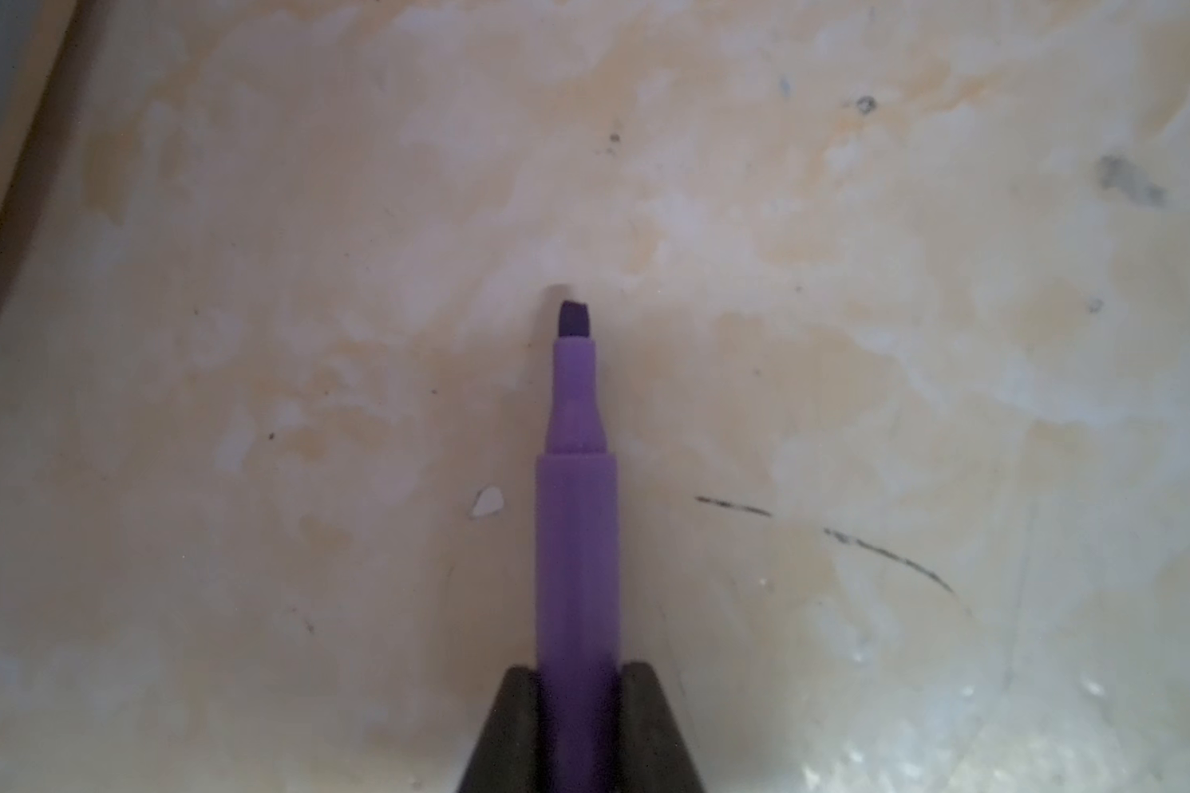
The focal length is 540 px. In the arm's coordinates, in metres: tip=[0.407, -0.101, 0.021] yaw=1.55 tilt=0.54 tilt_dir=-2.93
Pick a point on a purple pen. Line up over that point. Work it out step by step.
Purple pen: pixel (591, 591)
Where the gripper would land: (575, 696)
Offset right in the picture ~ 0.004 m
Offset up in the picture ~ 0.020 m
Picture right, in the arm's axes = (cos(yaw), sin(yaw)) = (cos(1.55), sin(1.55)) = (0.021, 1.000)
Picture up, in the arm's axes = (-sin(yaw), cos(yaw)) = (-1.000, 0.021)
Move = offset right * picture right + offset up * picture up = 0.004 * (0.021, 1.000) + 0.020 * (-1.000, 0.021) = (-0.020, 0.004) m
Target = tip + move = (0.407, -0.101) + (-0.020, 0.004) = (0.387, -0.097) m
Distance to move = sqrt((-0.020)**2 + 0.004**2) = 0.02040 m
Lined up before moving (within 0.02 m)? 0.02040 >= 0.02, so no
